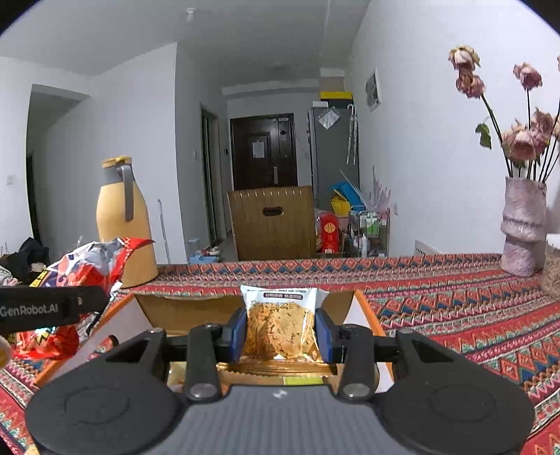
Q: From the camera, how far is the spot at 350,194? In cm, please.
A: 253
Q: Is the spot at 209,80 at less than 180 cm from the camera?
A: No
Q: What distance is the spot at 206,238 from the camera at? In cm, please.
A: 343
Q: what is distance of the spot at 268,335 to the camera
In cm, please.
A: 12
Q: camera distance: the spot at 208,250 less than the spot at 99,323?
A: No
